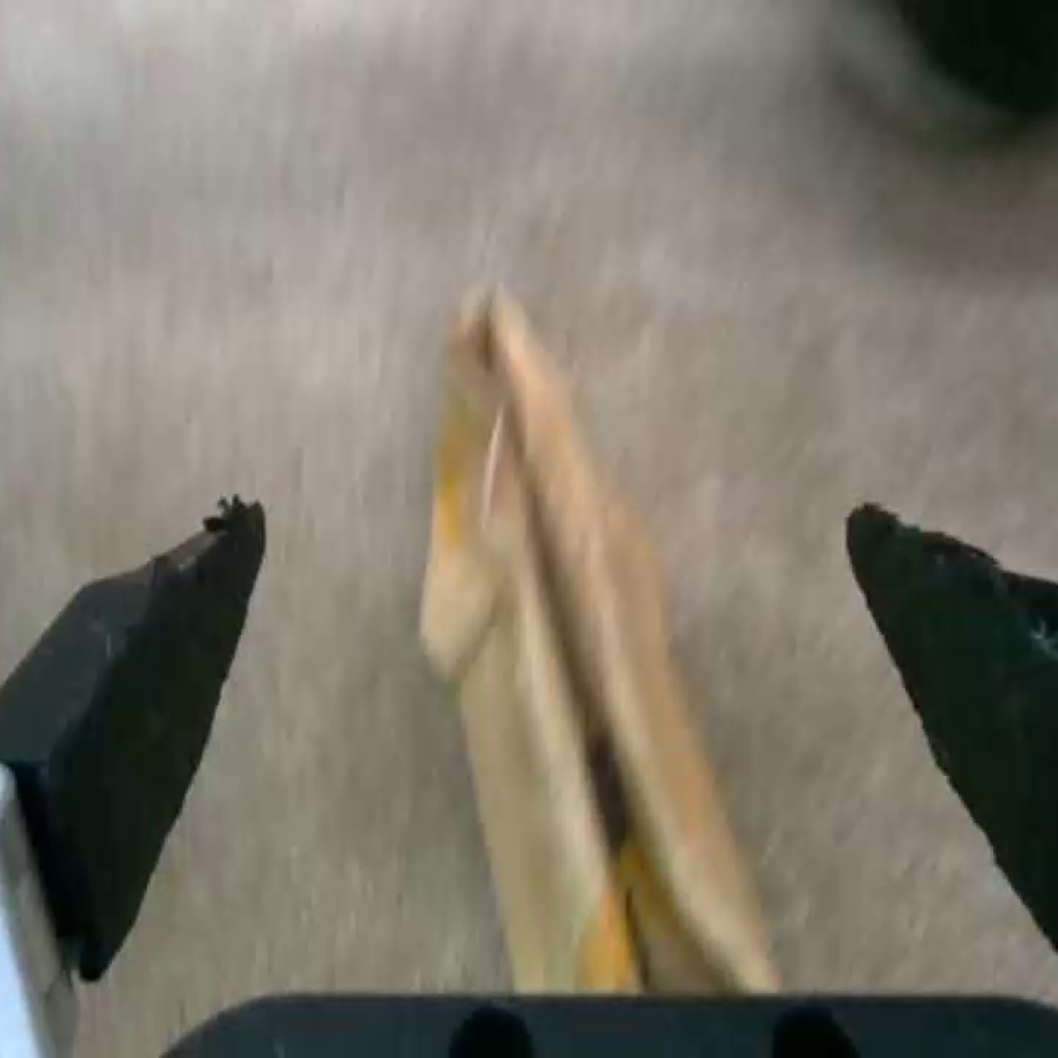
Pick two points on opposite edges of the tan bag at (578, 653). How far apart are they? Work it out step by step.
Actual size ≈ 6.4 cm
Edges: (450, 688), (665, 630)
Apparent size = √((665 - 450)² + (688 - 630)²) = 223 px
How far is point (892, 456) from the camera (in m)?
0.25
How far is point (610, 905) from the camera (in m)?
0.15
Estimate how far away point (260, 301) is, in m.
0.27
